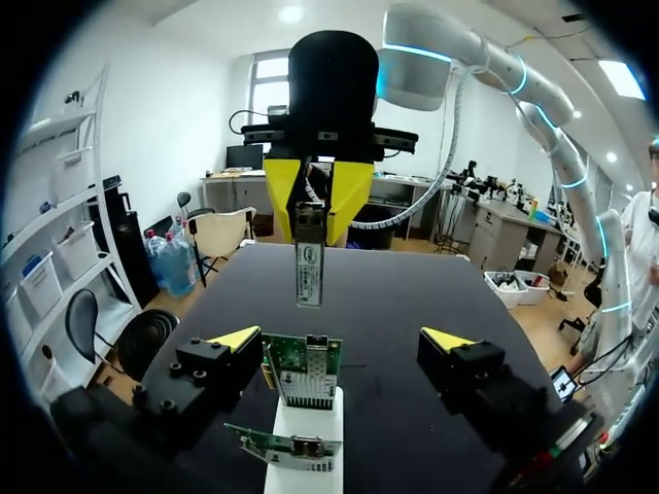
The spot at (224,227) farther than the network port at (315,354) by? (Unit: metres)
About 1.08 m.
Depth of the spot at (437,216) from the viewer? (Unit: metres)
About 2.53 m.
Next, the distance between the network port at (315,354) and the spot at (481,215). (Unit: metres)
About 2.09 m.
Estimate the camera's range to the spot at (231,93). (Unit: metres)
About 2.30 m.
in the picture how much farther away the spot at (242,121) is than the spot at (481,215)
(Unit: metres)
About 0.86 m.
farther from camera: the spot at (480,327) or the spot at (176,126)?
The spot at (176,126).
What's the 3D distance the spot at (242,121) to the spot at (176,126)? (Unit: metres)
About 1.19 m.
